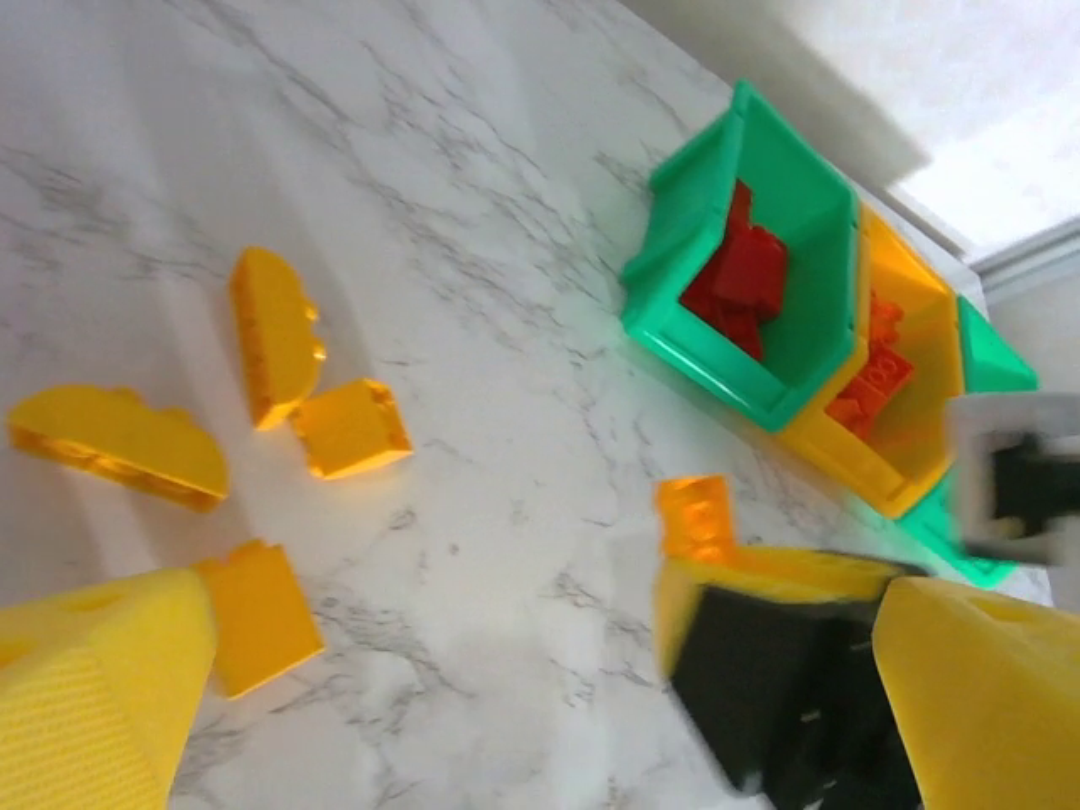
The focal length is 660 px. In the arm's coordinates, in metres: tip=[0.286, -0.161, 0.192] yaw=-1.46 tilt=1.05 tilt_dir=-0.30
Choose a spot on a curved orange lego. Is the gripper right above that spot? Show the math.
Curved orange lego: pixel (103, 431)
Spot straight below the gripper: (273, 643)
Offset right in the picture ~ -0.060 m
Offset up in the picture ~ 0.059 m
Picture right, in the arm's axes = (cos(yaw), sin(yaw)) = (cos(-1.46), sin(-1.46)) = (0.111, -0.994)
Picture up, in the arm's axes = (-sin(yaw), cos(yaw)) = (0.994, 0.111)
Move = offset right * picture right + offset up * picture up = -0.060 * (0.111, -0.994) + 0.059 * (0.994, 0.111) = (0.052, 0.066) m
Goal = tip + move = (0.286, -0.161) + (0.052, 0.066) = (0.338, -0.095) m
Distance to move = sqrt(0.052**2 + 0.066**2) = 0.084 m
Lined up (within 0.02 m)? 0.084 >= 0.02, so no
